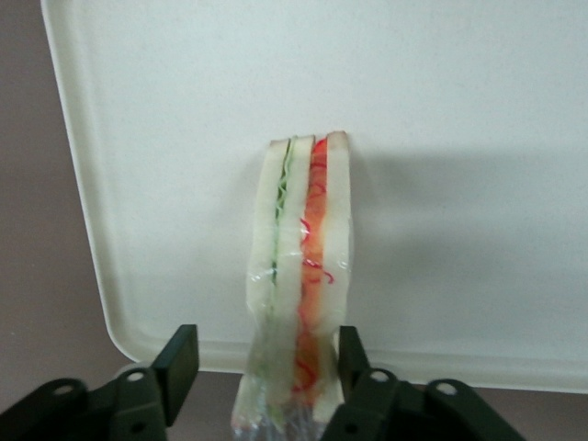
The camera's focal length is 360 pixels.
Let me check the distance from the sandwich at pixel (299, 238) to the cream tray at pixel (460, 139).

120 millimeters

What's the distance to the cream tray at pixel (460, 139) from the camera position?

205 millimeters

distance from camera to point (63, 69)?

208 millimeters

